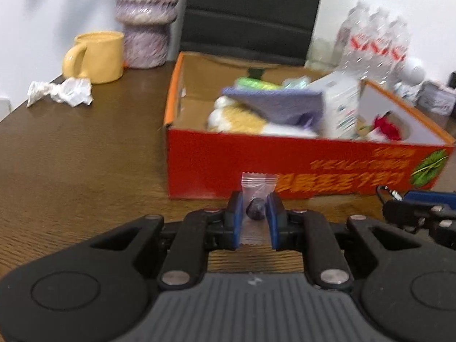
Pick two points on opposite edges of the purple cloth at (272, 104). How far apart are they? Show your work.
Real size ≈ 9.0 cm
Endpoints: (231, 99), (323, 111)
Apparent size = √((323 − 231)² + (111 − 99)²) = 93 px
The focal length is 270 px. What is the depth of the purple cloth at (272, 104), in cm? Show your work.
Depth = focal length × real size / apparent size = 270 × 9.0 / 93 = 26.1 cm
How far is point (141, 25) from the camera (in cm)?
46.4
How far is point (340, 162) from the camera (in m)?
0.232
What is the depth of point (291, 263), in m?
0.183
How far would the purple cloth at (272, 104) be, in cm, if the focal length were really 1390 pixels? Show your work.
Depth = focal length × real size / apparent size = 1390 × 9.0 / 93 = 134.5 cm
